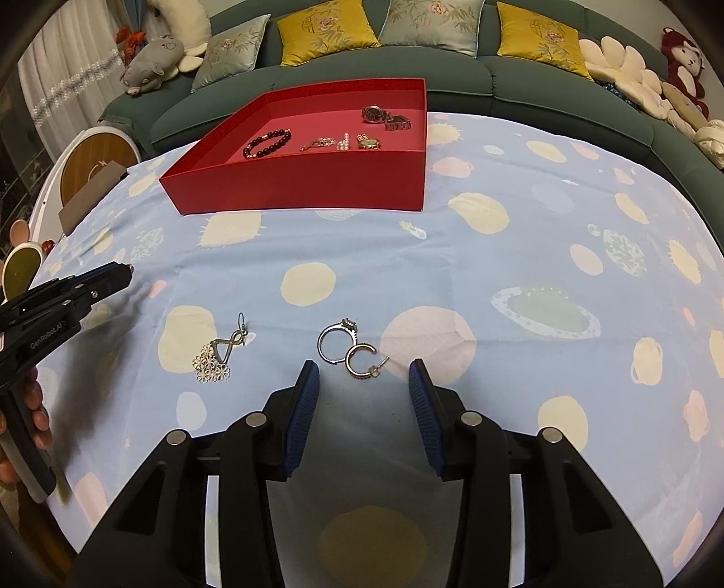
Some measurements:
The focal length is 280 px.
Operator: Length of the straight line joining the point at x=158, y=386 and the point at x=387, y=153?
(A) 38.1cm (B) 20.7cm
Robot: B
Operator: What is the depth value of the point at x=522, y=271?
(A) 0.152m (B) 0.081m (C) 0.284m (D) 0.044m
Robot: A
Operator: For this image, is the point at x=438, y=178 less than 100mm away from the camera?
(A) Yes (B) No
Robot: B
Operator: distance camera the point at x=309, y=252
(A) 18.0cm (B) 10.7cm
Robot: A
